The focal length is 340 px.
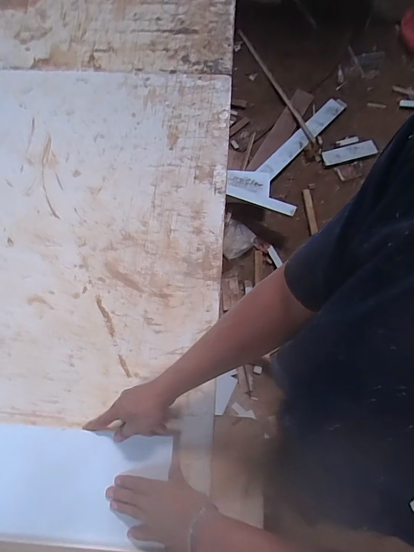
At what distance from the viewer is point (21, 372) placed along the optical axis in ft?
2.070

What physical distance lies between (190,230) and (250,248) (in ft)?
2.681

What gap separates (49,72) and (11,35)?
16.3cm

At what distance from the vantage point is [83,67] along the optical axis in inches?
32.51

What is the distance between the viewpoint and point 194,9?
2.895 ft

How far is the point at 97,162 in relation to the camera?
74.9 cm

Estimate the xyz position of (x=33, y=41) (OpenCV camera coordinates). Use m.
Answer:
(-0.431, -0.582, 0.856)

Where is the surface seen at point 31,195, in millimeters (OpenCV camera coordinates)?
(-374, -171, 733)

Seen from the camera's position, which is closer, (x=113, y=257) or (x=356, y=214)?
(x=356, y=214)

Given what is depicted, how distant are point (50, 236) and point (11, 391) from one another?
0.991ft

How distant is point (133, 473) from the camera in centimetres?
56.3

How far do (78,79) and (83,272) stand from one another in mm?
478

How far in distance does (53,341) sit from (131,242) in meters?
0.239

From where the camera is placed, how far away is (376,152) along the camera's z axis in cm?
163.4

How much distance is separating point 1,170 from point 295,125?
1.333 metres

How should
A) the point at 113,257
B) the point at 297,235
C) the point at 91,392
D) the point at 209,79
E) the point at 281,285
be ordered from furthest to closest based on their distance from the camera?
the point at 297,235
the point at 209,79
the point at 113,257
the point at 91,392
the point at 281,285

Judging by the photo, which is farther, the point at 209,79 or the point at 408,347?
the point at 209,79

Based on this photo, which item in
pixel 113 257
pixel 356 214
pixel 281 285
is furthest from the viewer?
pixel 113 257

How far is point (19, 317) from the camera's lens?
0.659 metres

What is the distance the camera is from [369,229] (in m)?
0.300

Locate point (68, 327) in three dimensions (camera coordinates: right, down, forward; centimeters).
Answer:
(-26.2, 9.8, 65.1)

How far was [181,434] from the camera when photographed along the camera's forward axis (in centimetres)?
59.3
